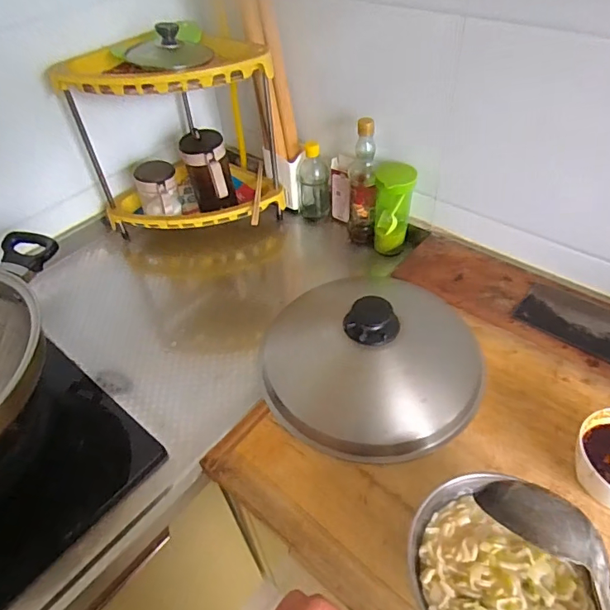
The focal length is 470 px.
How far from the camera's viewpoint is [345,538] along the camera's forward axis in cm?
53.4

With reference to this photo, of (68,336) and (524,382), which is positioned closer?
(524,382)

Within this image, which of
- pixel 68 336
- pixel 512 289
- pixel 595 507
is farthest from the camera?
pixel 68 336

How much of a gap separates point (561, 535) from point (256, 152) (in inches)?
39.10

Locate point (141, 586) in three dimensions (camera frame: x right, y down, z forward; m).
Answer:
(-0.257, 0.442, 0.736)

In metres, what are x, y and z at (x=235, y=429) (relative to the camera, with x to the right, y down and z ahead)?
(-0.095, 0.170, 0.641)

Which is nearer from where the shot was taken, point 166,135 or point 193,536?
point 193,536

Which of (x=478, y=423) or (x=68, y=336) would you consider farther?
(x=68, y=336)

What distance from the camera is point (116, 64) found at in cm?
84.9

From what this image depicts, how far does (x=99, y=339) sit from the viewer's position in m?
0.927

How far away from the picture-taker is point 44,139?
46.15 inches

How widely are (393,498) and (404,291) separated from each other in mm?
336

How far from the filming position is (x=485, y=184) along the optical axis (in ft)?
2.694

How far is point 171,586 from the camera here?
759 mm

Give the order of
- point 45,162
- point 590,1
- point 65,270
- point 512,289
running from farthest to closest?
1. point 45,162
2. point 65,270
3. point 512,289
4. point 590,1

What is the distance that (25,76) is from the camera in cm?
109.3

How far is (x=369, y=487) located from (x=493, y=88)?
2.047 ft

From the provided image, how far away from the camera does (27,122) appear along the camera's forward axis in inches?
44.00

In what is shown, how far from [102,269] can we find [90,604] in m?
0.615

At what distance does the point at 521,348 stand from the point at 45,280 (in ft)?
2.910

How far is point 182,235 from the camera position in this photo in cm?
99.6

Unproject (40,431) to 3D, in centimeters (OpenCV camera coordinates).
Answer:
(-40.0, 19.1, 70.9)

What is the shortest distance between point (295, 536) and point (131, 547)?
223 mm
